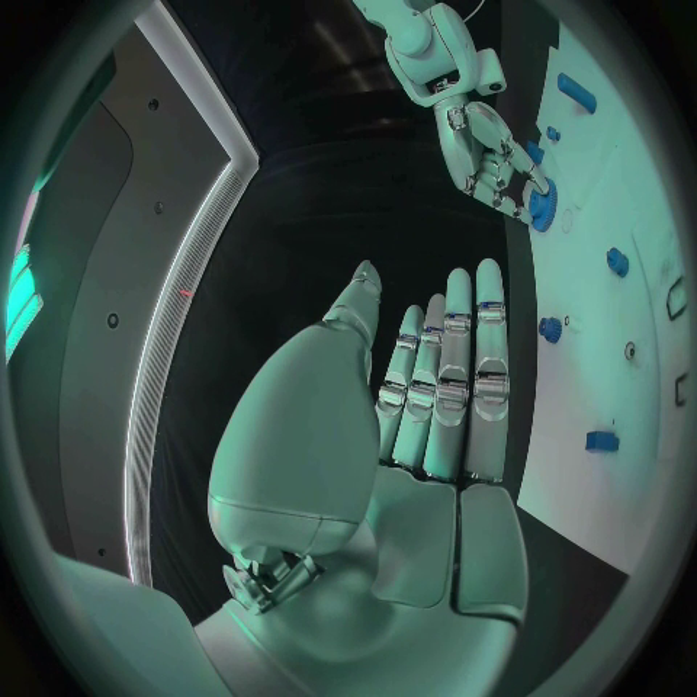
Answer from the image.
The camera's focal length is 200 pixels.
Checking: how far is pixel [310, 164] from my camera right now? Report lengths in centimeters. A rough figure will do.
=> about 86 centimeters
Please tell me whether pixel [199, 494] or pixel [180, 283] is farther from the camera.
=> pixel [180, 283]
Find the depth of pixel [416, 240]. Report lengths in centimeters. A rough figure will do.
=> about 60 centimeters
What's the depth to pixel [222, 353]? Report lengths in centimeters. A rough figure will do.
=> about 77 centimeters
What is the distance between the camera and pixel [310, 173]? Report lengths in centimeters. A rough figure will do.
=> about 84 centimeters
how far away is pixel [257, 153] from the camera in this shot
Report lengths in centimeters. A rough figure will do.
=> about 103 centimeters
